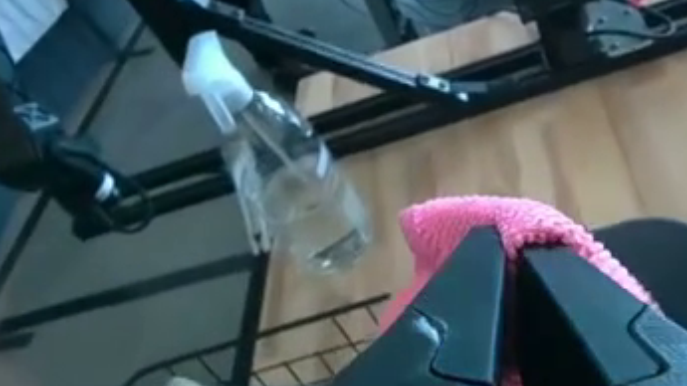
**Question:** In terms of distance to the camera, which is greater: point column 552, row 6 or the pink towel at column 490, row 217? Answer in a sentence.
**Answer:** For point column 552, row 6 versus the pink towel at column 490, row 217, the deeper object is point column 552, row 6.

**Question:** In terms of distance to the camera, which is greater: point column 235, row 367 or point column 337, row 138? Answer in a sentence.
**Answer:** For point column 235, row 367 versus point column 337, row 138, the deeper object is point column 337, row 138.

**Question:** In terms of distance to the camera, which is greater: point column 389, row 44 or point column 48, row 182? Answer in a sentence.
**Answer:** For point column 389, row 44 versus point column 48, row 182, the deeper object is point column 389, row 44.

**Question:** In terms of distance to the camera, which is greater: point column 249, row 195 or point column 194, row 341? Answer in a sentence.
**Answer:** For point column 249, row 195 versus point column 194, row 341, the deeper object is point column 194, row 341.

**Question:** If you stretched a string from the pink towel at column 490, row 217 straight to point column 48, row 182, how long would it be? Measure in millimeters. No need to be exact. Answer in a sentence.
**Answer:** Taking depth into account, the pink towel at column 490, row 217 and point column 48, row 182 are 781 millimeters apart.

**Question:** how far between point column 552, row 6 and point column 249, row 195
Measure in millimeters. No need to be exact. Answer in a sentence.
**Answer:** The actual distance between point column 552, row 6 and point column 249, row 195 is close to 344 millimeters.

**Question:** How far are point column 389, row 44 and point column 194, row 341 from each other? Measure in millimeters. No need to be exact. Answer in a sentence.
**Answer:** Point column 389, row 44 and point column 194, row 341 sit about 946 millimeters from each other.

